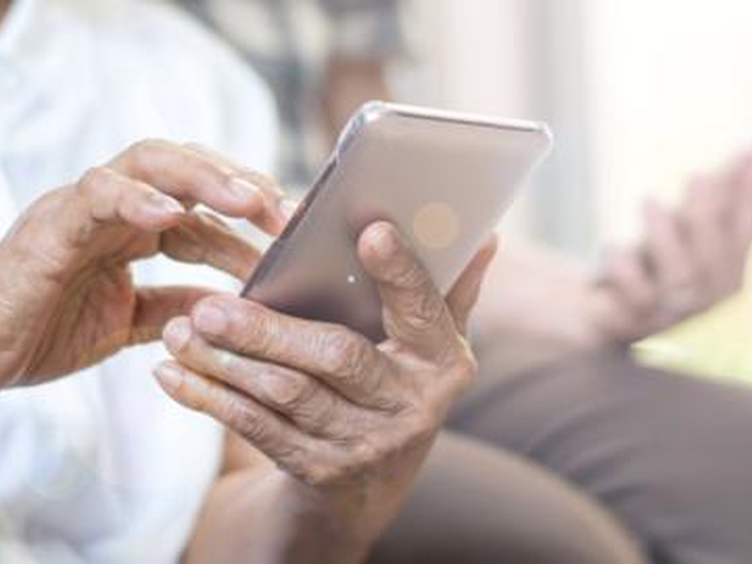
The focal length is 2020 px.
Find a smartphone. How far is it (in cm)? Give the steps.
Location: (404, 193)
Endpoints: (257, 301), (544, 124)
Size in pixels = sqrt((544 - 257)**2 + (301 - 124)**2) = 337 px
Real size ~ 13.0 cm
Depth = focal length * real size / size in pixels = 2020 * 13.0 / 337 = 77.9 cm
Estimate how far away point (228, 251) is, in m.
0.876
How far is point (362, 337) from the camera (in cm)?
78.9
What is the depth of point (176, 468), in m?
0.994
